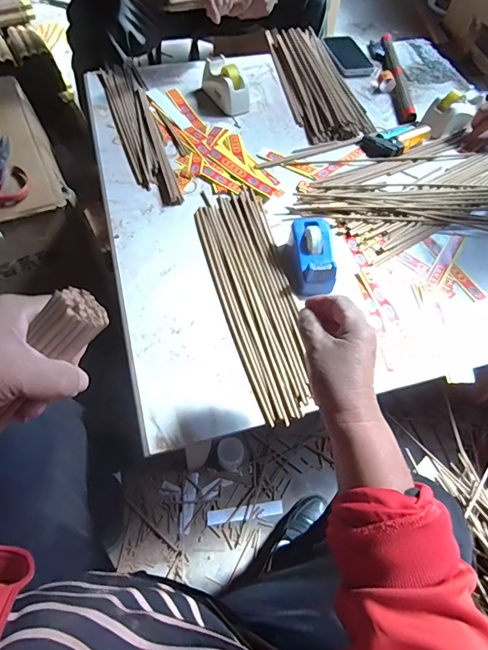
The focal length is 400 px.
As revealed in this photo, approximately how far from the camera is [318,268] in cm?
51.9

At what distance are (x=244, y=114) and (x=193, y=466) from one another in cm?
70.2

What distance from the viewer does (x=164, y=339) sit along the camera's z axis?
20.06 inches

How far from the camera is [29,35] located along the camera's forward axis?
3.742 feet

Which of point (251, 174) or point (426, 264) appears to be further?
point (251, 174)

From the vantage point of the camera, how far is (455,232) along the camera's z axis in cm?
63.3

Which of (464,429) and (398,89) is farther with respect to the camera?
(464,429)

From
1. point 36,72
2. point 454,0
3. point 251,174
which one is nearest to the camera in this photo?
point 251,174

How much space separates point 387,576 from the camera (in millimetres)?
265

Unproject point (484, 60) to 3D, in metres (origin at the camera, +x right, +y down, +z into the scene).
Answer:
(1.012, -1.116, 1.689)

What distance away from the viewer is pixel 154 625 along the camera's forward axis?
0.247m

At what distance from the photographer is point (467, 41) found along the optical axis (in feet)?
5.808

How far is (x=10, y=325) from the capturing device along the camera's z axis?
0.230 metres

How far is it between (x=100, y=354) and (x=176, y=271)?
0.897ft

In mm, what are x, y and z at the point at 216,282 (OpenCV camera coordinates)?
(-39, -59, 558)

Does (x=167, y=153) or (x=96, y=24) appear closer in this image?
(x=167, y=153)

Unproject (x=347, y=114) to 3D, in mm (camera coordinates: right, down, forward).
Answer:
(195, -398, 757)

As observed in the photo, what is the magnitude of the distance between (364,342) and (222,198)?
40.9 cm

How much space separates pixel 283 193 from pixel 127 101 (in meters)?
0.375

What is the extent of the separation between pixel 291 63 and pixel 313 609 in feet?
3.175

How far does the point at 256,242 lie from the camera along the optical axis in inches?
23.33

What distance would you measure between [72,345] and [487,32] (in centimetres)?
219.7

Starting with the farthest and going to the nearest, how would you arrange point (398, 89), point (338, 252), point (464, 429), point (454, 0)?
1. point (454, 0)
2. point (464, 429)
3. point (398, 89)
4. point (338, 252)
